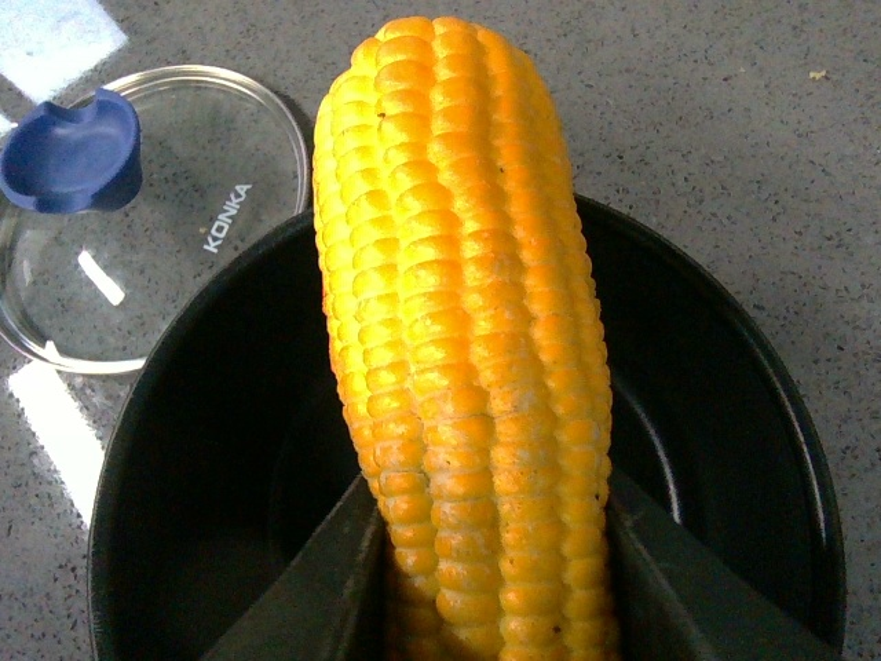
Find the gripper-frame vertical offset from the pointing axis to the corn. Report lengths in cm. Positive means up.
3.4
